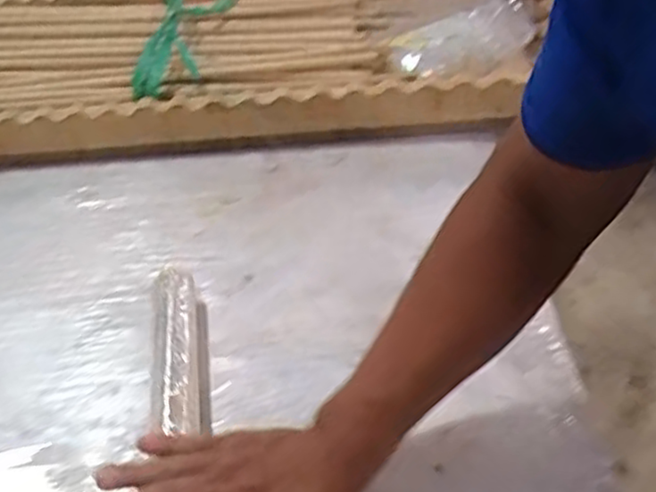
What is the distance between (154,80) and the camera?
877 mm

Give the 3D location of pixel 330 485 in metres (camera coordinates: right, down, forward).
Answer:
(0.001, 0.163, 0.491)

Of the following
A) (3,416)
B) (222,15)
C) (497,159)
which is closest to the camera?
(497,159)

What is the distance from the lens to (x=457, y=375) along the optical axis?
51.3 centimetres

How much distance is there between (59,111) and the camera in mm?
857

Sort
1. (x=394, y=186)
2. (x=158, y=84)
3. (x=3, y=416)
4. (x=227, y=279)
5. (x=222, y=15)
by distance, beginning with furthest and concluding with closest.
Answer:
(x=222, y=15) → (x=158, y=84) → (x=394, y=186) → (x=227, y=279) → (x=3, y=416)

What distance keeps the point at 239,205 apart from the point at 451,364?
37.2 cm

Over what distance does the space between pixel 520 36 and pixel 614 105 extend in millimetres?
585

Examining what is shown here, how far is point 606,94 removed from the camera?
1.171ft

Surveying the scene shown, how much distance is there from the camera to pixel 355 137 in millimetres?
863

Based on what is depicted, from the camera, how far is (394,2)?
1032mm

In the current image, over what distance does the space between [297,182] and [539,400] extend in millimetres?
359

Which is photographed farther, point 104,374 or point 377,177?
point 377,177

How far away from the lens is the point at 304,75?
34.50 inches

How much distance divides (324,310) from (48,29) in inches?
25.26

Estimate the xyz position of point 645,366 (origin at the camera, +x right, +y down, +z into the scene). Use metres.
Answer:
(0.661, 0.252, 1.570)

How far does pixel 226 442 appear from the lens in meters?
0.530

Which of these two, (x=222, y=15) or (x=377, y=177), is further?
(x=222, y=15)

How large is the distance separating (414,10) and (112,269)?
58.6 centimetres

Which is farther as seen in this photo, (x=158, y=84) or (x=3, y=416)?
(x=158, y=84)

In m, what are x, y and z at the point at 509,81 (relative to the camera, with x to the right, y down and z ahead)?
(0.210, -0.192, 0.858)

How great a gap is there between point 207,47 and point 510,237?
57.0 cm

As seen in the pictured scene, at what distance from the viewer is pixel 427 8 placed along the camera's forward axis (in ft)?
3.411
